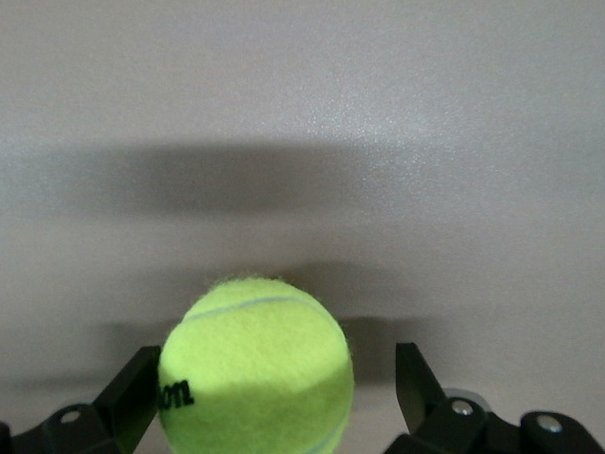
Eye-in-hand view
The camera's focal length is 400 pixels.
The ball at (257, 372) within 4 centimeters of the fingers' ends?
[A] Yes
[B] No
[B] No
